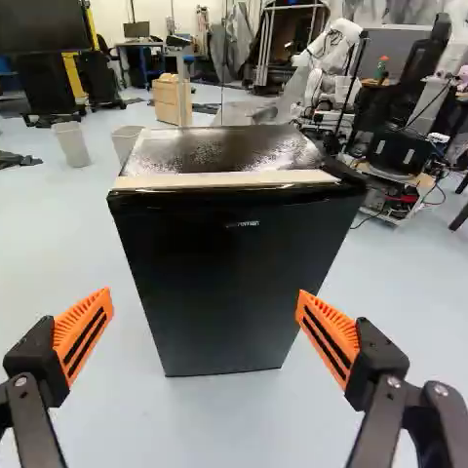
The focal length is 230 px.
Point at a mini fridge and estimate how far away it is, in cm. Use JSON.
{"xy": [233, 216], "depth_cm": 43.9}
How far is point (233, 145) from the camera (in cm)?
59.3
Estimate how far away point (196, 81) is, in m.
7.36
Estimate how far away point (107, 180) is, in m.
2.26
